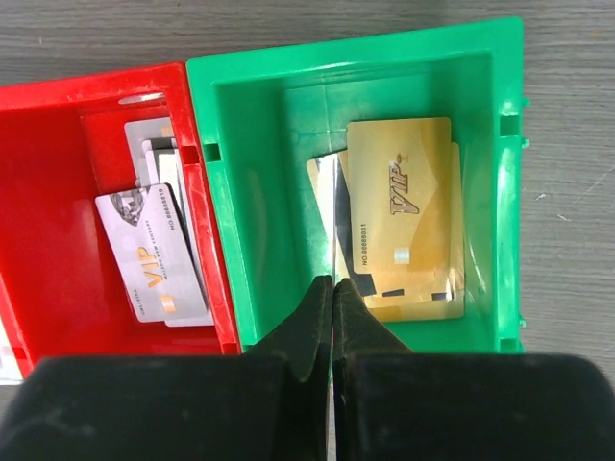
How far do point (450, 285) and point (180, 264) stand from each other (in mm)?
160

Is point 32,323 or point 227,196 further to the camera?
point 32,323

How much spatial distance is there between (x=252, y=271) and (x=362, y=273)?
79 mm

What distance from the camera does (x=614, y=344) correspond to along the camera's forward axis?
0.758 ft

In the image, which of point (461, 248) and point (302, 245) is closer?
point (461, 248)

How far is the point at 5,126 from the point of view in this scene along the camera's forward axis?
208 millimetres

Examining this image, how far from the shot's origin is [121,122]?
24.8cm

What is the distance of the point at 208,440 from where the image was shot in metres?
0.030

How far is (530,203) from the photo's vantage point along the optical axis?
0.715 ft

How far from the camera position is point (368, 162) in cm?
21.8

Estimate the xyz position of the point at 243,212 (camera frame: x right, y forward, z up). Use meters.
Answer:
(-0.026, 0.176, 0.007)

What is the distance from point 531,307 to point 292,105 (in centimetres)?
18.1

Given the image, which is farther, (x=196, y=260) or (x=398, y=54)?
(x=196, y=260)

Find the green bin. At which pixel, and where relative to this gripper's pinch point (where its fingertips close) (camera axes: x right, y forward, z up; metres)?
[505, 192], offset (0.063, -0.003, 0.034)

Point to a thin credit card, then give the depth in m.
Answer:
(333, 212), 0.231 m

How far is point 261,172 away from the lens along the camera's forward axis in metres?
0.200

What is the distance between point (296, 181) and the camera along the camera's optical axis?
0.236 meters

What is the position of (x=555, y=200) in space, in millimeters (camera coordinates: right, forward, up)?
(135, 215, 16)

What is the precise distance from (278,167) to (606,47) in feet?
0.567
